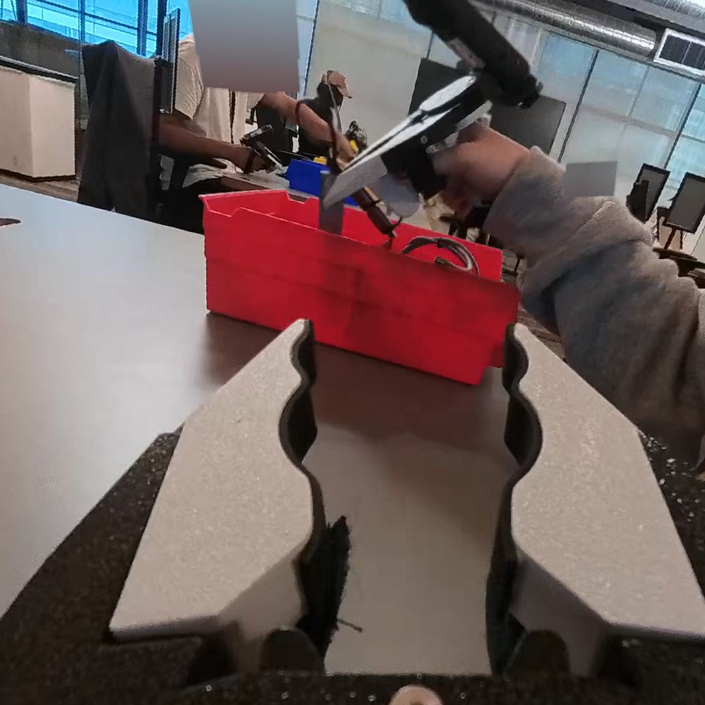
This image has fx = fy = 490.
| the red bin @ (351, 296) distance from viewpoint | 44 centimeters |
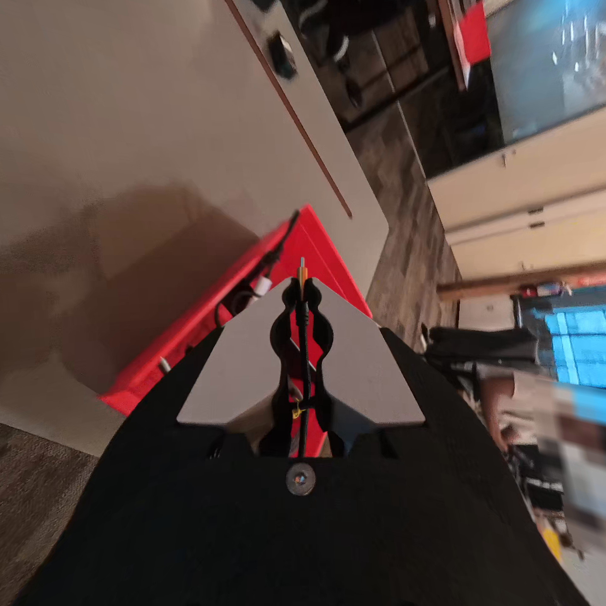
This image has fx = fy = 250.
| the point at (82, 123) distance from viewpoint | 25 centimeters |
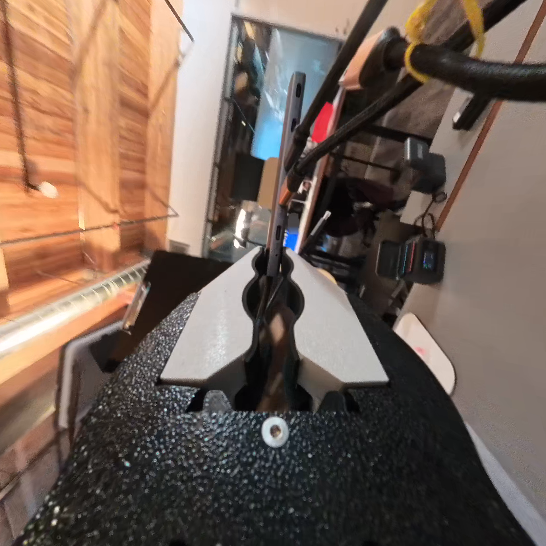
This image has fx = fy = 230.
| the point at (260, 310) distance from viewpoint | 14 centimeters |
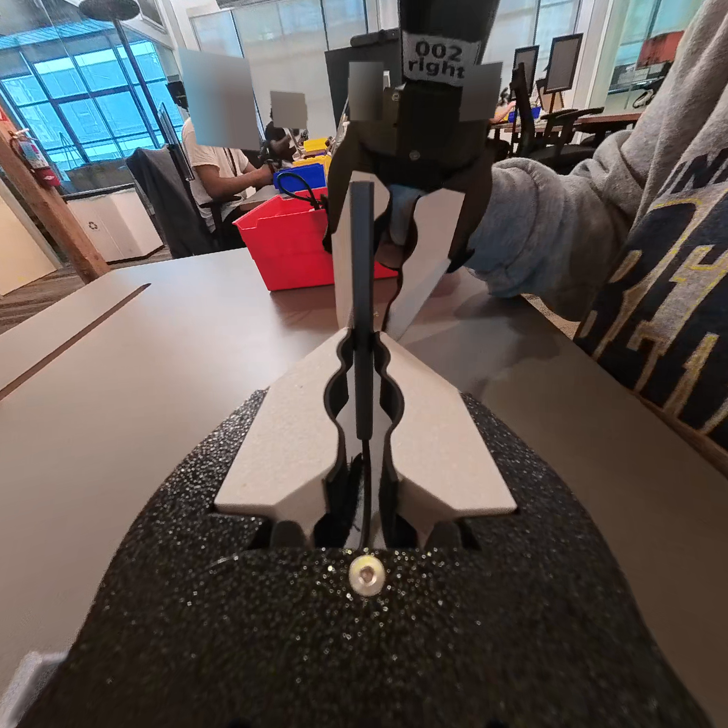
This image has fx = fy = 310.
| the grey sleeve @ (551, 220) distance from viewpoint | 26 centimeters |
